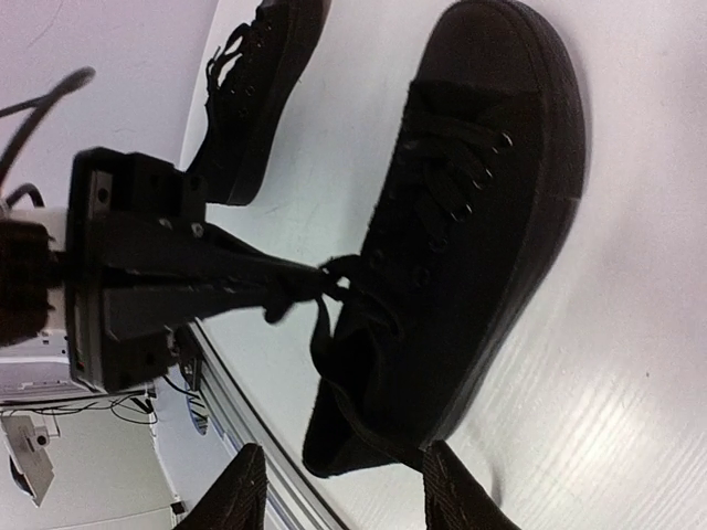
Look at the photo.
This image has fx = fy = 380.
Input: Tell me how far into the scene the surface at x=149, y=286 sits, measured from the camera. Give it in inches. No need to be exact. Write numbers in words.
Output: Five inches
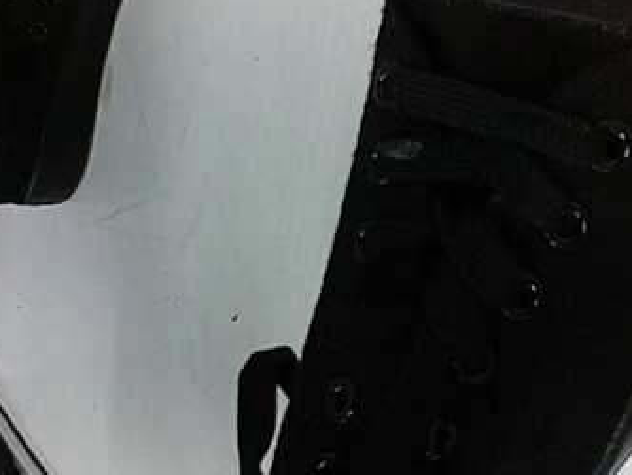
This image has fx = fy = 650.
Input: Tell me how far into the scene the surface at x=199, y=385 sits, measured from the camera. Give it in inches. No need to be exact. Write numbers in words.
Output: Ten inches
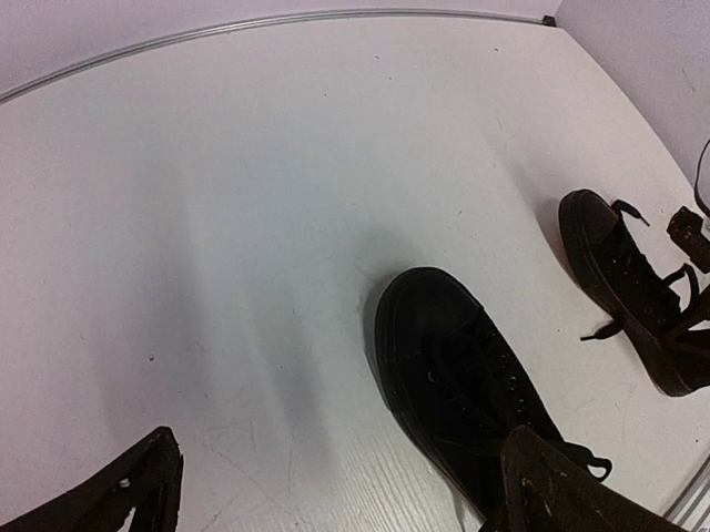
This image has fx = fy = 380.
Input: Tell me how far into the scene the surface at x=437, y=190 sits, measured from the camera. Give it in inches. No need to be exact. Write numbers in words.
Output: Thirteen inches
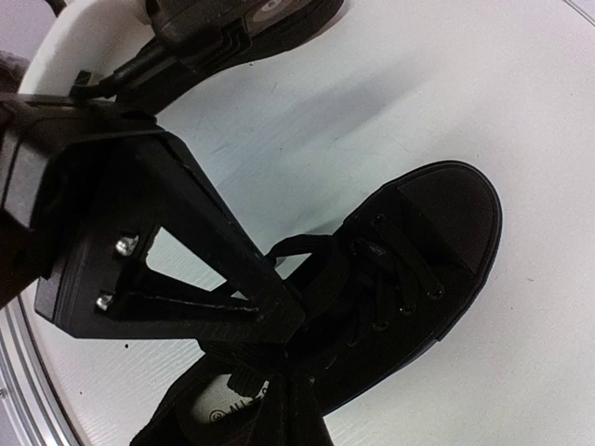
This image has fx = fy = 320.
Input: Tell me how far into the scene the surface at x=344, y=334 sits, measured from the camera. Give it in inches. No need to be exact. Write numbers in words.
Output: Five inches
